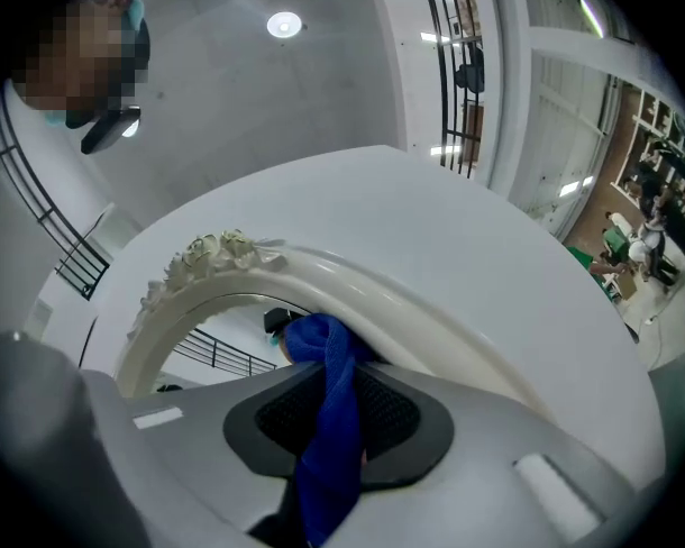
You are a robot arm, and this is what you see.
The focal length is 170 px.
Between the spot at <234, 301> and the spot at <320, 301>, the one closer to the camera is the spot at <320, 301>.
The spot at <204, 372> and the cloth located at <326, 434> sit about 4.75 m from each other.
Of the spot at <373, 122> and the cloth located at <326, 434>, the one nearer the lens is the cloth located at <326, 434>.
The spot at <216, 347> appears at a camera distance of 3.52 m.
